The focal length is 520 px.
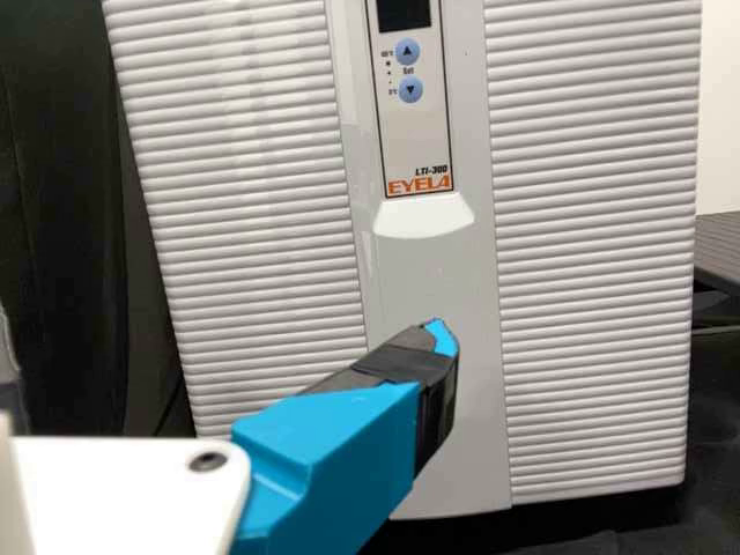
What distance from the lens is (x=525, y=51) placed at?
11.45 inches

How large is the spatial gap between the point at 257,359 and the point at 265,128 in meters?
0.145

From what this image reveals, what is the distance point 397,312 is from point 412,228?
5.4cm

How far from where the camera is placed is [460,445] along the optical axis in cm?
34.7

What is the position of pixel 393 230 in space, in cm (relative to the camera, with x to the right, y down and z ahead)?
(1.7, -2.6, 31.5)

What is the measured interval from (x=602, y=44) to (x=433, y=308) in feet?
0.579

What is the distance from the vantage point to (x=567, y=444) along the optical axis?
0.345 m

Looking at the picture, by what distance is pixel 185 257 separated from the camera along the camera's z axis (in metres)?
0.326

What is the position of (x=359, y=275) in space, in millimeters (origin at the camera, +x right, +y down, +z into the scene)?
(-5, 1, 323)

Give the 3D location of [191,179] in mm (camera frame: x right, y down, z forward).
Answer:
(-105, -56, 314)

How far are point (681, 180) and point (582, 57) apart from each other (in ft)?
0.308

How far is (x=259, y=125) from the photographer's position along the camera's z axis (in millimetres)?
305

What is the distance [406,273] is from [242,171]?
0.382 ft

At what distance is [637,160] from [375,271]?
0.166m

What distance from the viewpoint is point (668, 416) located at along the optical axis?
1.111ft

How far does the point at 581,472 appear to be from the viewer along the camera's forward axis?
0.350m

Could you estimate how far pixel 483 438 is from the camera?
1.132 feet

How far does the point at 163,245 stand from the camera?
325 mm
